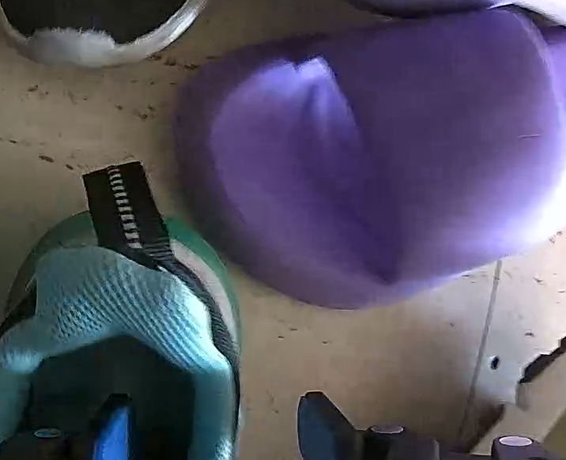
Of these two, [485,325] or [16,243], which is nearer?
[16,243]

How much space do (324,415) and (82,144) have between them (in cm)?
13.4

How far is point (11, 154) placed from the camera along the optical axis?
0.190 metres

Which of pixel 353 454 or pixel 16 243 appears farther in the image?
pixel 16 243

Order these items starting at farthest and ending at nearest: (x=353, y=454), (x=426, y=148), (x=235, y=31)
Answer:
(x=235, y=31) → (x=426, y=148) → (x=353, y=454)

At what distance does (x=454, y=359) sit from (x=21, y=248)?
181 mm

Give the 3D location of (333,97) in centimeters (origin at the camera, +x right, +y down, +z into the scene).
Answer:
(1.7, -4.3, 18.6)

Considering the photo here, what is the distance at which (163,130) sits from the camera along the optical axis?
0.206 meters

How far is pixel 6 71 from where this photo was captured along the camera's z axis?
18.9 centimetres

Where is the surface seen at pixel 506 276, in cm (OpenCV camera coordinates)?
(10.2, 2.0, 25.1)

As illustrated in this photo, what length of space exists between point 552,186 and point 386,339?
95 mm

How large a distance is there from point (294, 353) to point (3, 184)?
0.124 meters

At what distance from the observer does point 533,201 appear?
0.560ft

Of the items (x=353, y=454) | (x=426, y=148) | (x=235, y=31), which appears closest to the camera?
(x=353, y=454)

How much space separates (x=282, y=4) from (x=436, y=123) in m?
0.087

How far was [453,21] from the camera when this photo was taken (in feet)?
0.577

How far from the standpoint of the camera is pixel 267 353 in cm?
21.4

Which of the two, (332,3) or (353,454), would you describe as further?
(332,3)

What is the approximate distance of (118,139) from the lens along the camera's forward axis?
201 mm

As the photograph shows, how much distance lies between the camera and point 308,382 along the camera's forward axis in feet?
0.722

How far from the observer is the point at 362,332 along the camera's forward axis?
8.96 inches

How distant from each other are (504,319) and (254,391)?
0.120m

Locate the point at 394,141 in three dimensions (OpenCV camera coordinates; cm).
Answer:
(3.5, -2.7, 17.8)
